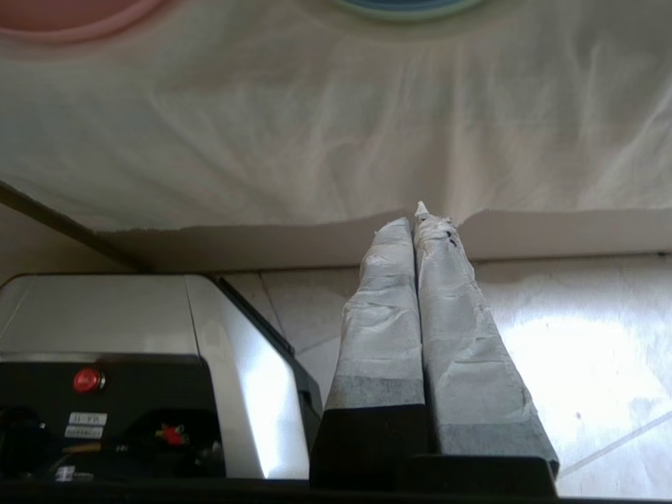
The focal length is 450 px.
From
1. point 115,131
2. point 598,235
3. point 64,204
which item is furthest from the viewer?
point 598,235

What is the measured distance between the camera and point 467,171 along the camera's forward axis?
14.96 inches

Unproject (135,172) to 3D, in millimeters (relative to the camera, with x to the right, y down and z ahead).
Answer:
(-174, -69, 409)

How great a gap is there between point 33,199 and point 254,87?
29.4 centimetres

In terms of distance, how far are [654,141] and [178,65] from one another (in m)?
0.381

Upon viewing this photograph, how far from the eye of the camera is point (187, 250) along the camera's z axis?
2.136ft

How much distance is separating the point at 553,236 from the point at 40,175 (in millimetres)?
601

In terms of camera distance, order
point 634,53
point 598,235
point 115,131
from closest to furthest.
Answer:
point 634,53 < point 115,131 < point 598,235

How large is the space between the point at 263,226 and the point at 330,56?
0.908ft

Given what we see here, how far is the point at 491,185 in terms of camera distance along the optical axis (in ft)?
1.308

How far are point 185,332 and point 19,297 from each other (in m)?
0.212

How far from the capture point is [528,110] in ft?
1.063

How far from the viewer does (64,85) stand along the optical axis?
0.346 meters

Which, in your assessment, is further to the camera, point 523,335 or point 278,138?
point 523,335

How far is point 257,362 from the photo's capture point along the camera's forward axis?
1.679 feet

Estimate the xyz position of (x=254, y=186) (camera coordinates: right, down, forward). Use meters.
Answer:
(-0.071, -0.058, 0.411)

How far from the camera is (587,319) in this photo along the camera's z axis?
676 mm

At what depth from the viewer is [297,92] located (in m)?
0.330

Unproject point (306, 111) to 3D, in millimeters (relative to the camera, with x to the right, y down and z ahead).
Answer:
(-21, -104, 338)

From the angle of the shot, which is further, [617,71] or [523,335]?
[523,335]

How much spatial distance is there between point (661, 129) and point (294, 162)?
0.298 meters

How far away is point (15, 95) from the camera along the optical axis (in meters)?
0.354

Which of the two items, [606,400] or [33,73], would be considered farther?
[606,400]
